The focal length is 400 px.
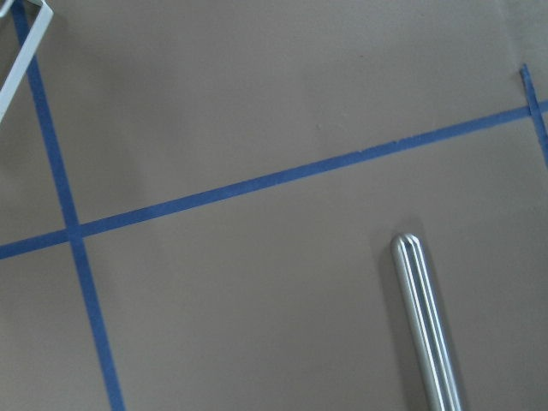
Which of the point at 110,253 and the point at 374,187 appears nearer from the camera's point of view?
the point at 110,253

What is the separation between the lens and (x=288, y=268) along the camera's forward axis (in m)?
0.32

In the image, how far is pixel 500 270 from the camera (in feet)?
1.12

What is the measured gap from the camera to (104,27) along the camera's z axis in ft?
1.03

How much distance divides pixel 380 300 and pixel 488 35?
9.95 inches

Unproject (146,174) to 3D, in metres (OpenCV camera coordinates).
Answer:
(-0.100, -0.026, 0.313)

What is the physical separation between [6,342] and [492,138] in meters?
0.42

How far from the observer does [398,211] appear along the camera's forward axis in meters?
0.33

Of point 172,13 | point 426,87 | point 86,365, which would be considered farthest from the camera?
point 426,87

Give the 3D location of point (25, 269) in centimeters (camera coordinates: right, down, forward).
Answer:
(-18.7, 4.6, 29.8)

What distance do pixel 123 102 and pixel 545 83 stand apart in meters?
0.37

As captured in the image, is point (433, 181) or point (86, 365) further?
point (433, 181)

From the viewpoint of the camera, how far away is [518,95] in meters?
0.35

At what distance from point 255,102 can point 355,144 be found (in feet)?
0.29

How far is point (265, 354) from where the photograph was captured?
315 mm

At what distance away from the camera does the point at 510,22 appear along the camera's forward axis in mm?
356

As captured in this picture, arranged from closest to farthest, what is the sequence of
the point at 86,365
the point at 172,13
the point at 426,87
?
the point at 86,365 < the point at 172,13 < the point at 426,87

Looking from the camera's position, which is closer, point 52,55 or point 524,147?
point 52,55

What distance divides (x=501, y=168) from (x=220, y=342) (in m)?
0.28

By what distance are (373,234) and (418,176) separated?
6.3 cm

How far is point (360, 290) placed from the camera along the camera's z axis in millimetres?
327

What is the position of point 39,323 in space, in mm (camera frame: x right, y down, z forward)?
(-176, 87, 298)

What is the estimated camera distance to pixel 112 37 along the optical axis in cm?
31.6
